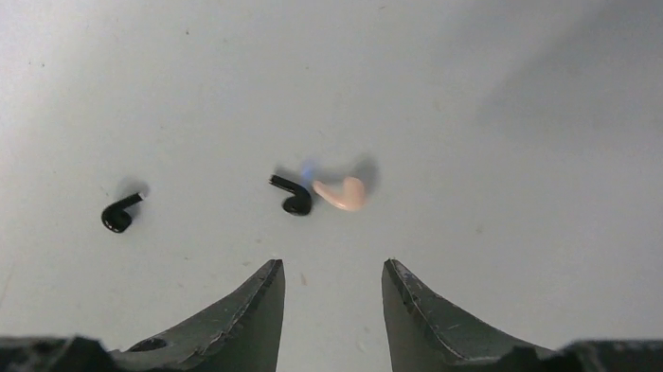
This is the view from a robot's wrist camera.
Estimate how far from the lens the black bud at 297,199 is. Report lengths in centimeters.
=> 23.4 cm
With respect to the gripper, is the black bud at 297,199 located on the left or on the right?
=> left
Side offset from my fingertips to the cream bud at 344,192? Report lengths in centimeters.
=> 0.6 cm to the right
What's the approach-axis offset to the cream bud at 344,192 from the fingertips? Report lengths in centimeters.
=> 7.7 cm
